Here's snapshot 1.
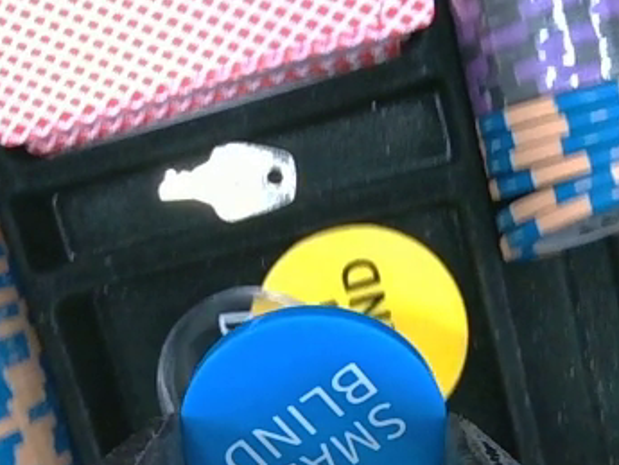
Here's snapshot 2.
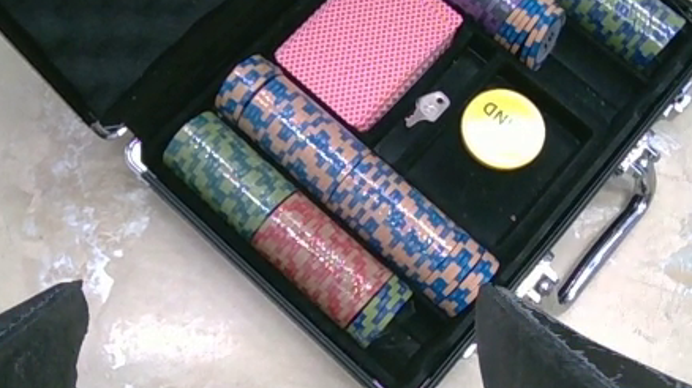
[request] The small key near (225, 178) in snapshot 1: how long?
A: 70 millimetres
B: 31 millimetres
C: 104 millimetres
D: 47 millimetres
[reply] B: 31 millimetres
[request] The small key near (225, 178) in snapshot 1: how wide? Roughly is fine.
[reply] 18 millimetres
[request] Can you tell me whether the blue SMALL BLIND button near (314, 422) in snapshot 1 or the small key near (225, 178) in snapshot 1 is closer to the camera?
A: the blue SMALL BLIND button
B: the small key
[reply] A: the blue SMALL BLIND button
